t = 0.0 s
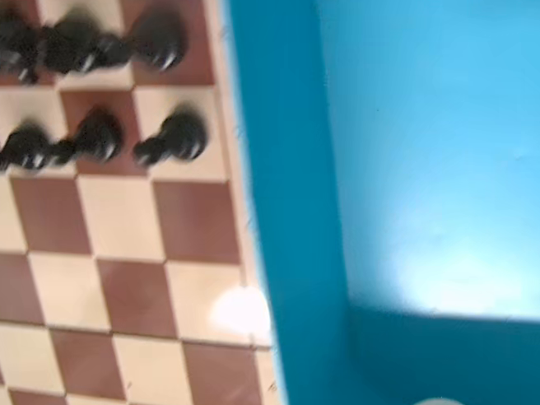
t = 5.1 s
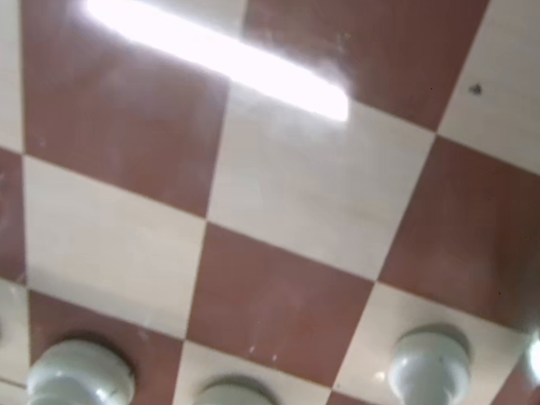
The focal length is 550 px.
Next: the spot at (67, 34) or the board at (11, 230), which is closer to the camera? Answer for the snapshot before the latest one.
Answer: spot at (67, 34)
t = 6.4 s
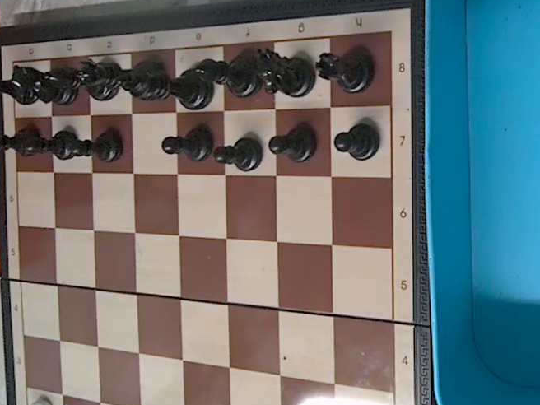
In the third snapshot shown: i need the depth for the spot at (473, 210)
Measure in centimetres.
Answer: 24.0
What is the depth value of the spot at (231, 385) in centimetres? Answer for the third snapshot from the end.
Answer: 23.9
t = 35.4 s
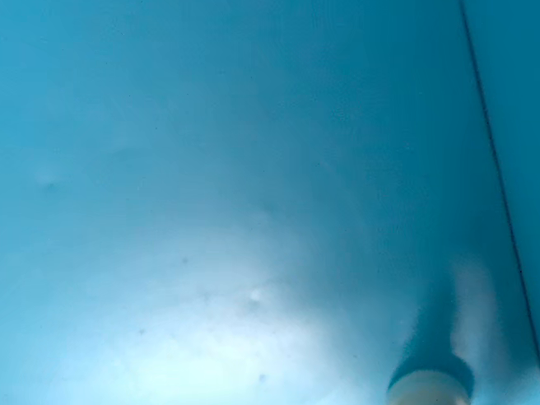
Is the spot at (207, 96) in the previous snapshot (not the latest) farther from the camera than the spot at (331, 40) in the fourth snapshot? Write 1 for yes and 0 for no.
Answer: 1
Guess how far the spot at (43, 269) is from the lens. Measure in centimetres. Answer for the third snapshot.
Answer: 39.1
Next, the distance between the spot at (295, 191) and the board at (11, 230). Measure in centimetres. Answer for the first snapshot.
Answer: 13.7
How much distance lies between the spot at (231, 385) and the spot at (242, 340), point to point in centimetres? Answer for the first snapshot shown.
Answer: 2.1
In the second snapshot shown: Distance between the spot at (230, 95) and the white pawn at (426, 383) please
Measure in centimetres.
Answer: 5.8
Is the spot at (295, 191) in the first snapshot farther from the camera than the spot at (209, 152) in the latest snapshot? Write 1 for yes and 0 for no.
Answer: 1
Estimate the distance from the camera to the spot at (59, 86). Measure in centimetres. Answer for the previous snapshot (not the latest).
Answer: 32.9
